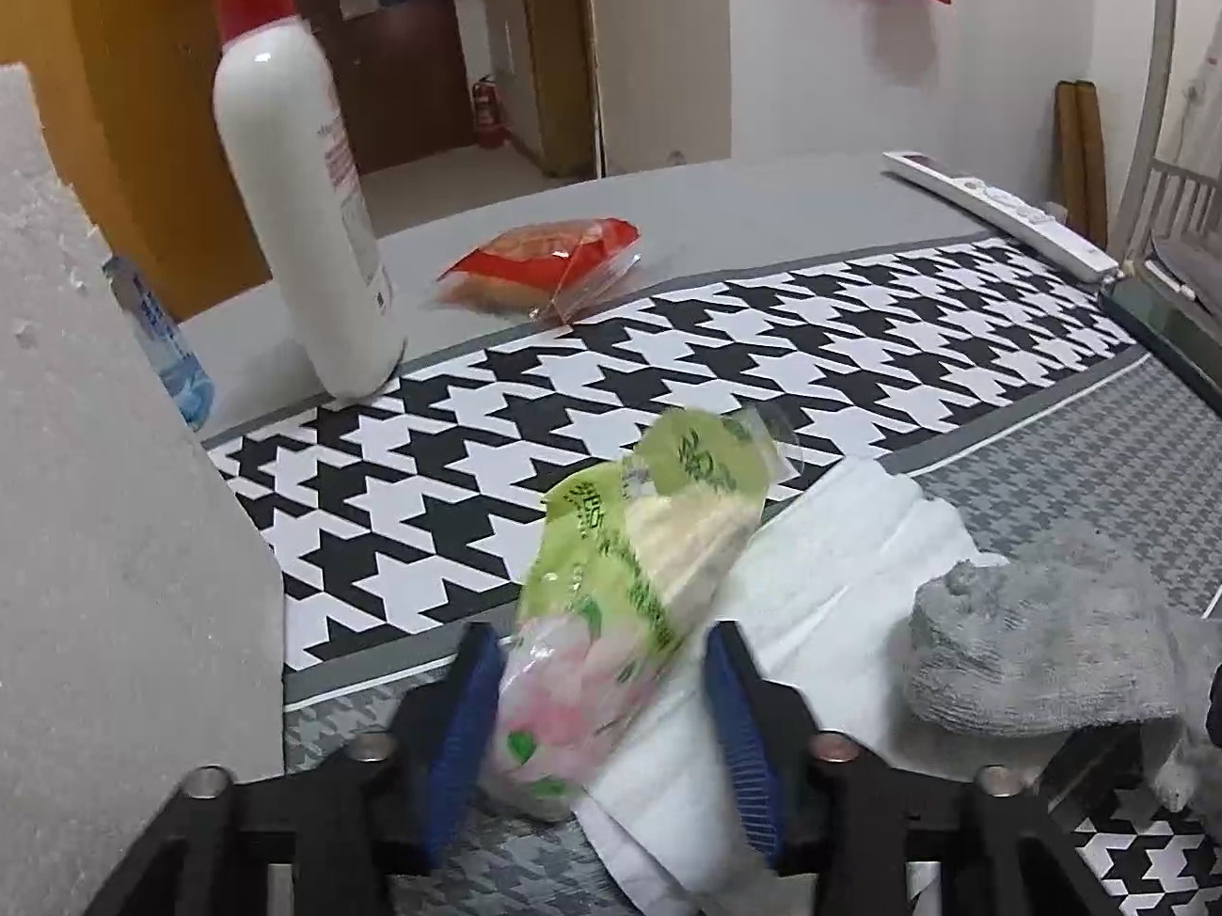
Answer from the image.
how far away is the small blue bottle near (163,341) from the red snack packet near (544,261)
Roughly is fine.
Answer:
About 18 centimetres.
What's the distance from my viewpoint to the folded white towel near (832,576)? Roughly is fine.
Answer:
About 13 centimetres.
the depth at the grey sock near (1039,642)? Roughly is fine.
Answer:
About 9 centimetres.
When you look at this picture and think about how far things are from the camera, which would you say is nearer, the green snack packet near (643,576) or the pump bottle near (294,191)?
Answer:
The green snack packet.
what is distance between the grey sock near (1039,642) and the folded white towel near (832,576)
Roughly is fine.
Answer:
About 6 centimetres.
The green snack packet near (643,576): how wide? Roughly is fine.
Answer:
About 4 centimetres.
